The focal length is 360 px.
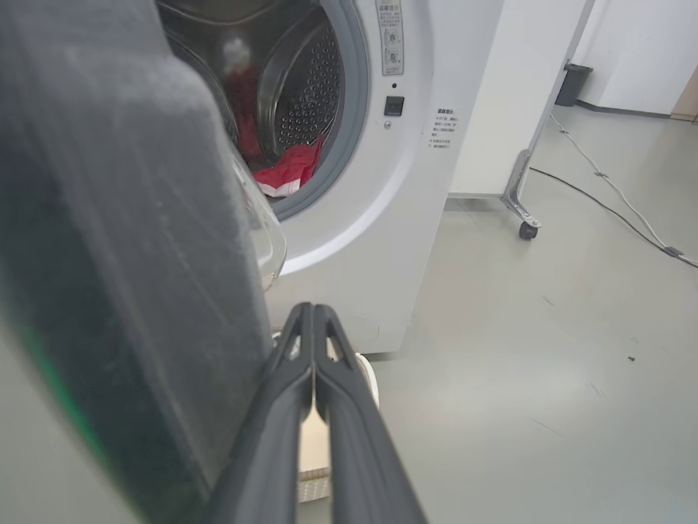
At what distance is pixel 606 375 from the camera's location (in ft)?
2.504

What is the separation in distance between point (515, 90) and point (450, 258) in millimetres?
507

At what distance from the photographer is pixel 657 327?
92.2 centimetres

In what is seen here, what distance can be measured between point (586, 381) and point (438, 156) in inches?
23.74

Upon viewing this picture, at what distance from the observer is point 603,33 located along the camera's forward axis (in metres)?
2.839

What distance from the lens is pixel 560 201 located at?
1492 millimetres

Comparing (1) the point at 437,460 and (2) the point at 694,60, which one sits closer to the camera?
(1) the point at 437,460

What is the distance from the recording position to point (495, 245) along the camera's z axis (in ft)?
3.798

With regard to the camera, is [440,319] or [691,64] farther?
[691,64]

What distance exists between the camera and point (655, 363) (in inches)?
32.02

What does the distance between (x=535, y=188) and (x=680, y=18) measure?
2.364 m

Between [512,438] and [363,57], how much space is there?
62.6 cm

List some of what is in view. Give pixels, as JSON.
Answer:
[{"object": "dark bin", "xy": [573, 83]}]

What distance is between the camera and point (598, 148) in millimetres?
2204

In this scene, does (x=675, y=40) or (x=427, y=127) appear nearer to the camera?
(x=427, y=127)

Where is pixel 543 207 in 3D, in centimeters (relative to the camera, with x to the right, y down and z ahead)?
(73.9, -20.4, 142.5)

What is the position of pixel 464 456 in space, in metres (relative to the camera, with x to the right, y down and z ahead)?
(0.187, 0.317, 0.576)

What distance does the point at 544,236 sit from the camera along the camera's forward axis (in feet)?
4.072
